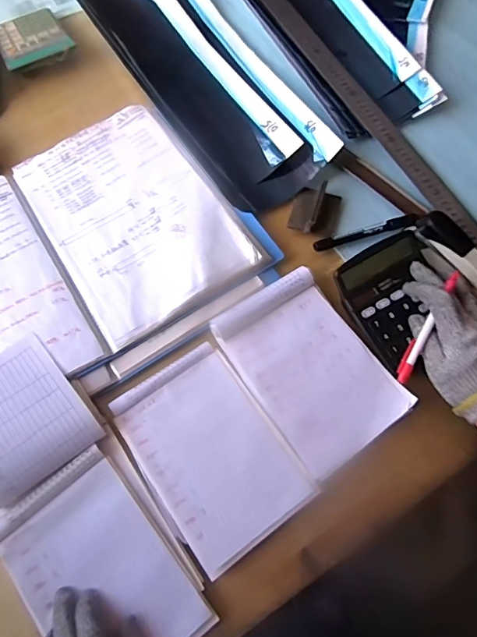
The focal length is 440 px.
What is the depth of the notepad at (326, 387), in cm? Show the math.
Opposite edges: (250, 296), (369, 443)
Real span ≈ 21.6 cm
Span in pixels = √((369 − 250)² + (443 − 296)²) = 189 px
Depth = focal length × real span ÷ span in pixels = 440 × 21.6 ÷ 189 = 50.3 cm
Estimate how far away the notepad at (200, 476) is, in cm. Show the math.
Opposite edges: (159, 371), (265, 538)
Real span ≈ 21.3 cm
Span in pixels = √((265 − 159)² + (538 − 371)²) = 198 px
Depth = focal length × real span ÷ span in pixels = 440 × 21.3 ÷ 198 = 47.3 cm
